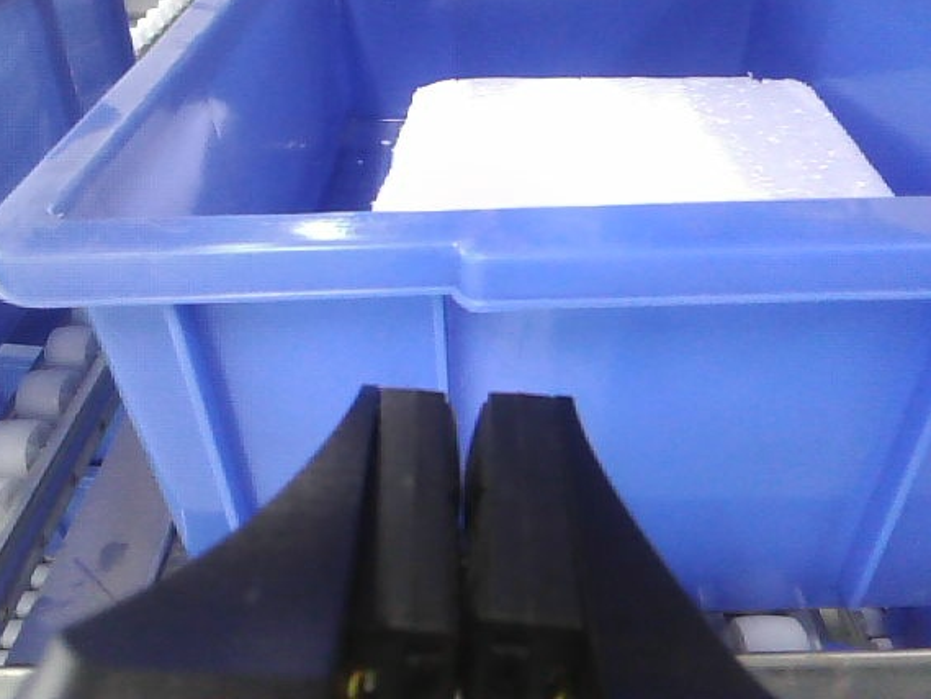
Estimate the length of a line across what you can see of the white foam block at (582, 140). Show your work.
Real size ≈ 24.1 cm
Edge pixels: (394, 146), (846, 133)
Apparent size = √((846 − 394)² + (146 − 133)²) = 452 px
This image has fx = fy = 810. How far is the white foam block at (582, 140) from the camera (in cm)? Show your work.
Distance = focal length × real size ÷ apparent size = 810 × 24.1 ÷ 452 = 43.2 cm
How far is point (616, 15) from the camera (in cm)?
59.7
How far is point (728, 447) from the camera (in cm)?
23.7
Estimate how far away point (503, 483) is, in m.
0.090
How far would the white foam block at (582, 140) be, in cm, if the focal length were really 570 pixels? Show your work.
Distance = focal length × real size ÷ apparent size = 570 × 24.1 ÷ 452 = 30.4 cm
